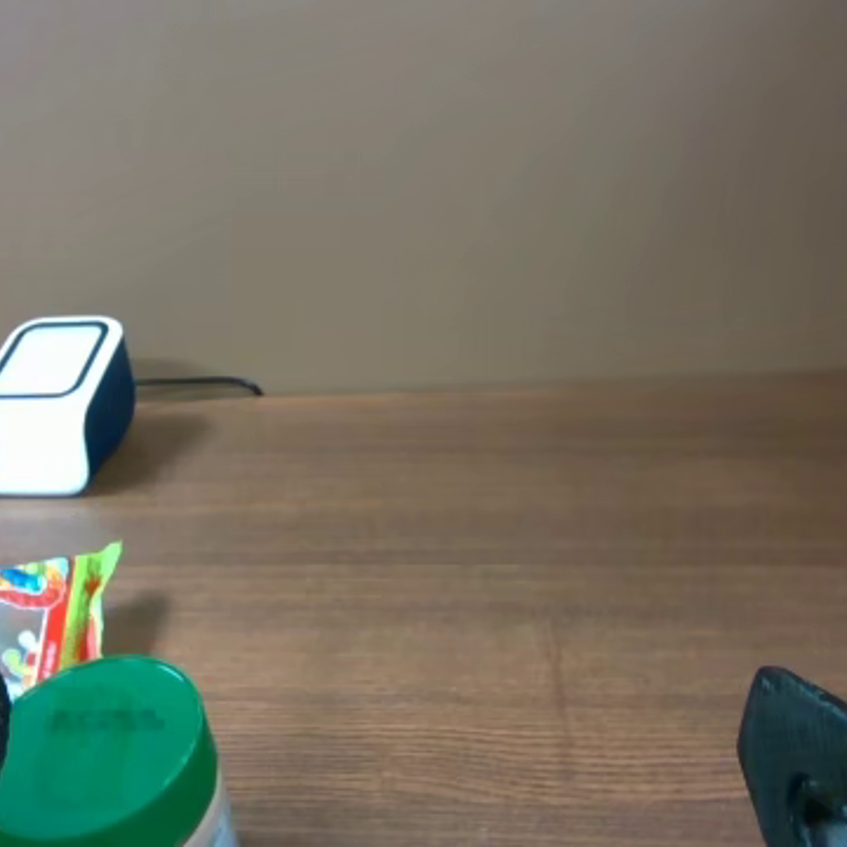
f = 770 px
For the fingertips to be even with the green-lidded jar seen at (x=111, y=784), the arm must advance 7.3 centimetres.
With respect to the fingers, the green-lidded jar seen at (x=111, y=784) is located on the left.
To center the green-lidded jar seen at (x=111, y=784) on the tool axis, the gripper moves 7.1 centimetres to the left and 10.3 centimetres down.
